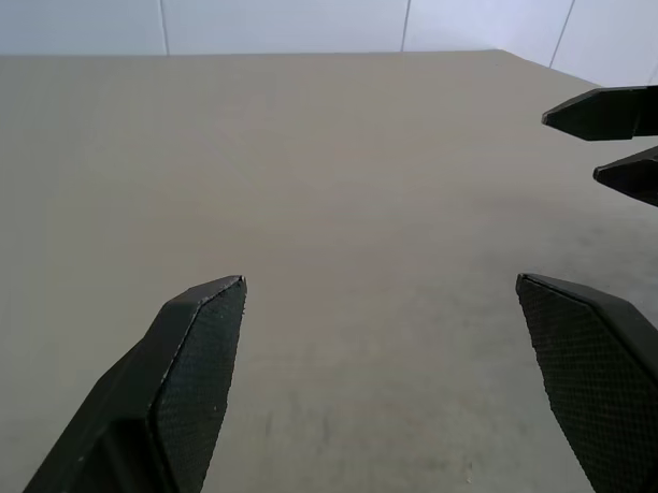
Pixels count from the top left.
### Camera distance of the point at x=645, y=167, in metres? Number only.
0.170

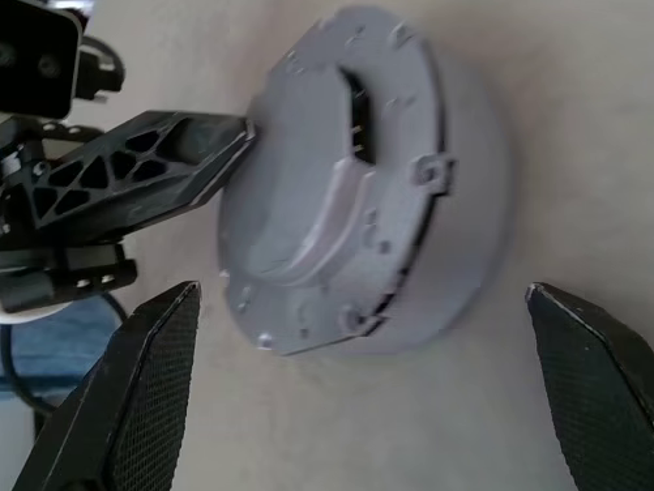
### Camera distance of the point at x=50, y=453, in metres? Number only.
0.061

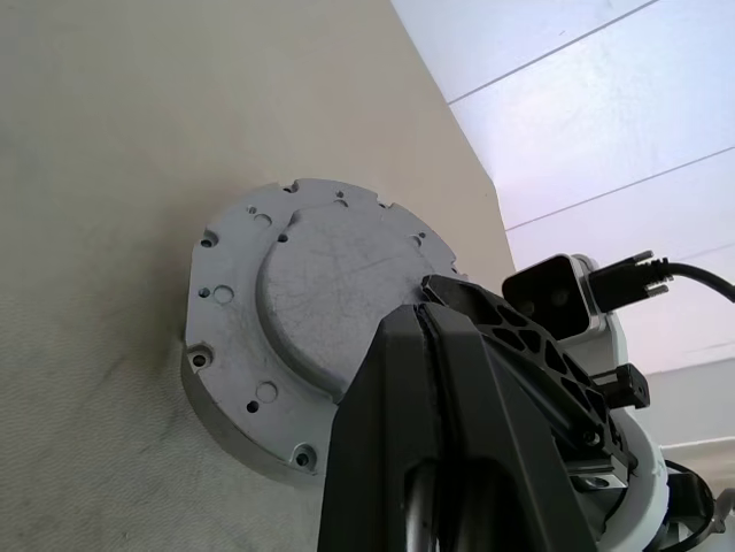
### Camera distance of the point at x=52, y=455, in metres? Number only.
0.096

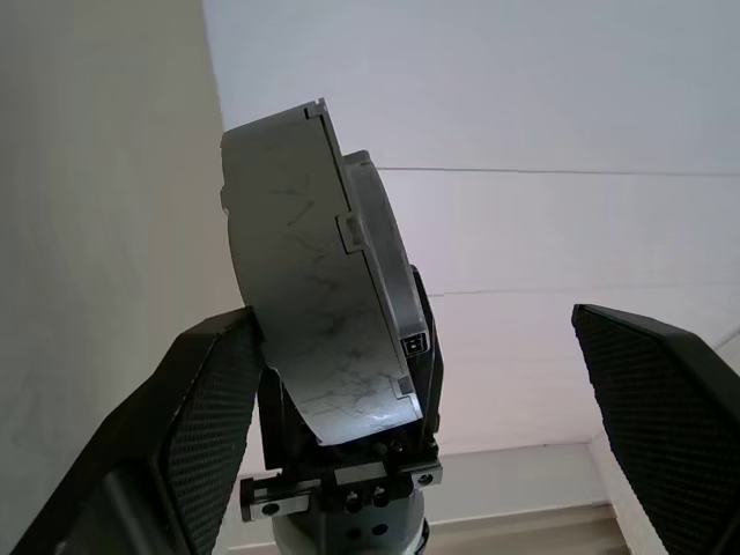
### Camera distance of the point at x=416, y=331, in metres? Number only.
0.108

